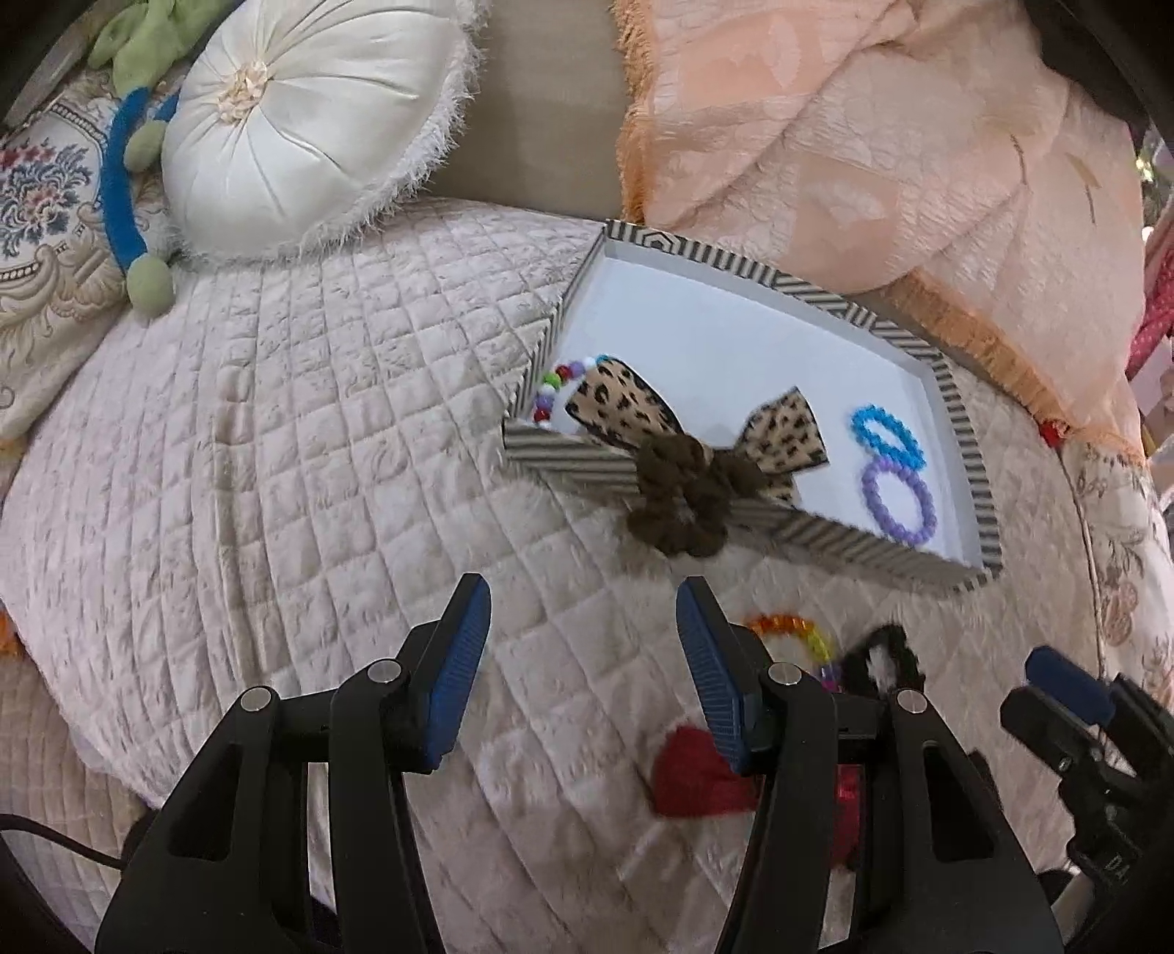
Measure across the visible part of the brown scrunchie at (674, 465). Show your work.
Physical size ≈ 5.1 cm
Edge pixels: (672, 555), (708, 449)
Size in the image = √((708 - 672)² + (555 - 449)²) = 112 px
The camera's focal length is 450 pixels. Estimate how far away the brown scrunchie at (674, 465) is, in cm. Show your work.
Depth = focal length × physical size / size in the image = 450 × 5.1 / 112 = 20.5 cm
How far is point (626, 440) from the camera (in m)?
0.229
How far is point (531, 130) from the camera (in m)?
0.369
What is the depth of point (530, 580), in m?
0.207
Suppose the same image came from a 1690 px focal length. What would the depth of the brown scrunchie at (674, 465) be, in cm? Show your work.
Depth = focal length × physical size / size in the image = 1690 × 5.1 / 112 = 77.0 cm
